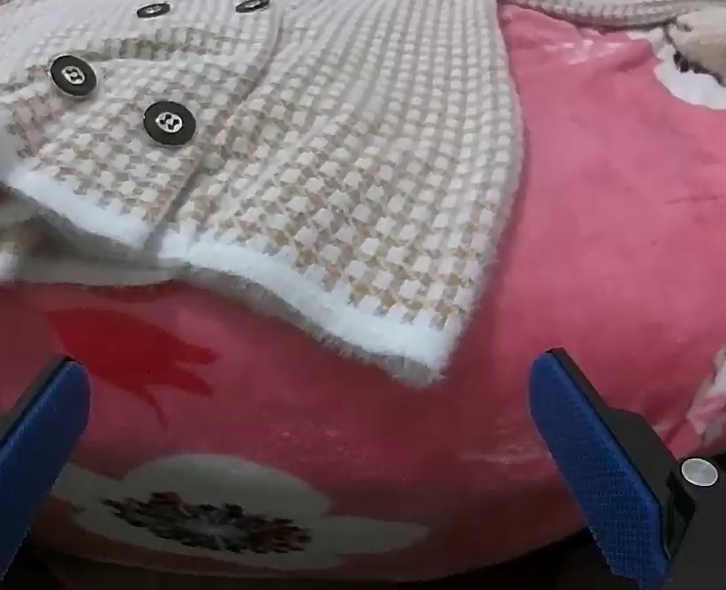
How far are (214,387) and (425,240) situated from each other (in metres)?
0.11

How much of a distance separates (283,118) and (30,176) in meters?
0.13

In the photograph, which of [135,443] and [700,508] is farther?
[135,443]

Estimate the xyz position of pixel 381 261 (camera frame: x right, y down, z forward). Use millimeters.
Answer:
(7, -13, 220)

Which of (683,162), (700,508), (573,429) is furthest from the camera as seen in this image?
(683,162)

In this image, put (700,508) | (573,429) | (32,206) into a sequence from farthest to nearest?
1. (32,206)
2. (573,429)
3. (700,508)

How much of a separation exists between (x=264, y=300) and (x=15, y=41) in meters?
0.31

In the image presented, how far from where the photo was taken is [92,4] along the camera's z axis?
0.36 meters

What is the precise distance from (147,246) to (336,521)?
0.559 ft

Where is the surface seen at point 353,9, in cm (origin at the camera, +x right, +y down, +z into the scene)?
(-0.3, -19.3, 33.4)

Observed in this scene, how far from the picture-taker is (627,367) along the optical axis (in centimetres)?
23.0

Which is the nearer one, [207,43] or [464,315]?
[464,315]

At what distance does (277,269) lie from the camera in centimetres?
20.3

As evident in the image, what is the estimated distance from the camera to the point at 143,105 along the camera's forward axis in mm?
238

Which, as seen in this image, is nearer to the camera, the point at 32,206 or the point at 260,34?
the point at 32,206

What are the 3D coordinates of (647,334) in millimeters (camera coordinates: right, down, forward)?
(130, 22, 225)

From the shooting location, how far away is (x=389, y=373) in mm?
199

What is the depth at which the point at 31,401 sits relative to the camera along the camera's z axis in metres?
0.08

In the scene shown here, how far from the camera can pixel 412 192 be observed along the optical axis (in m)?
0.24

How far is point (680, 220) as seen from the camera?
25.4 cm

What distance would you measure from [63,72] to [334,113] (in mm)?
143

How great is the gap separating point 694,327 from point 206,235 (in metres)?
0.22

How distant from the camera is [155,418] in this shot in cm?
22.0
